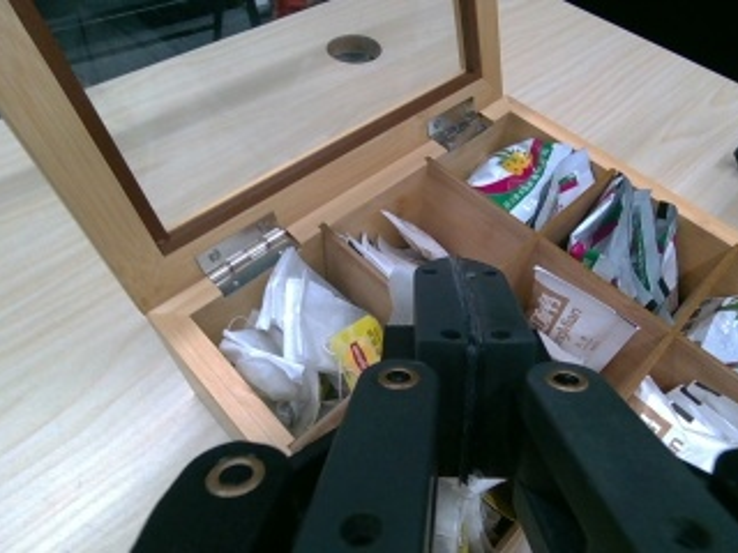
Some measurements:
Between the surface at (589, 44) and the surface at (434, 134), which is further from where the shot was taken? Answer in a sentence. Between the surface at (434, 134) and the surface at (589, 44), the more distant from the lens is the surface at (589, 44).
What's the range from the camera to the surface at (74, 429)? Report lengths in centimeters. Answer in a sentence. The z-distance from the camera to the surface at (74, 429) is 25.1 cm.
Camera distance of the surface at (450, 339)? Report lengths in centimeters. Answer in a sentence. The camera is separated from the surface at (450, 339) by 8.6 cm.
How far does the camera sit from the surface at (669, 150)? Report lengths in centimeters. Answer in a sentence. The camera is separated from the surface at (669, 150) by 37.9 cm.
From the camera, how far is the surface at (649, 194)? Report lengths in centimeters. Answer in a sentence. The distance from the camera to the surface at (649, 194) is 23.9 cm.
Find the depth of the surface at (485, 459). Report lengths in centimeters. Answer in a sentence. In camera coordinates, the surface at (485, 459) has a depth of 8.5 cm.
